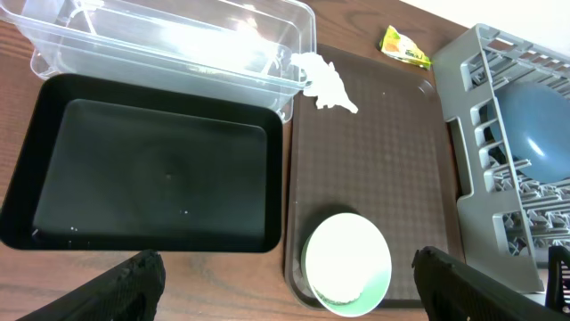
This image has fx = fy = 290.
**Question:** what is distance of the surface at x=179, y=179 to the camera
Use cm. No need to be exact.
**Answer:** 36 centimetres

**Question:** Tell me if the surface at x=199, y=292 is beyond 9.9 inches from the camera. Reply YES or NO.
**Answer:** YES

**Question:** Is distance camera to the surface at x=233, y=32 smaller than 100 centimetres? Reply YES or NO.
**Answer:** YES

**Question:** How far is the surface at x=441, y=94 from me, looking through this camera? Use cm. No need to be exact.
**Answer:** 57 centimetres

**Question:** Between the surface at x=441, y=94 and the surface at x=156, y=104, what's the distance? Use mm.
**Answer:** 522 millimetres

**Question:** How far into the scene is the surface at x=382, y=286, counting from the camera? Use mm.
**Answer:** 360 millimetres

